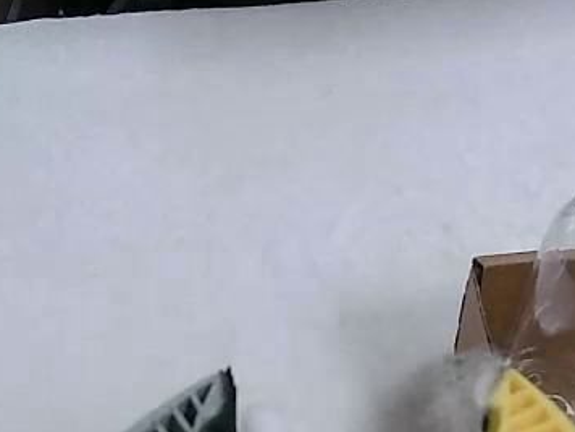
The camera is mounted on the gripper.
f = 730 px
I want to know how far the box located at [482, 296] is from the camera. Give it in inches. around 8.4 inches
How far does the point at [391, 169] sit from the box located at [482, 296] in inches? around 3.9 inches
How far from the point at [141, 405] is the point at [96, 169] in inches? around 4.3 inches
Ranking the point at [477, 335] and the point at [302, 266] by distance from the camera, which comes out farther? the point at [302, 266]
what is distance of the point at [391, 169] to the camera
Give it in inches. around 11.9 inches
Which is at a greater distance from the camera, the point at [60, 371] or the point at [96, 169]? the point at [96, 169]
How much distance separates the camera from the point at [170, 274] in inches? around 10.7 inches
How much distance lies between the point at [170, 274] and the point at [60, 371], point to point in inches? around 2.1 inches
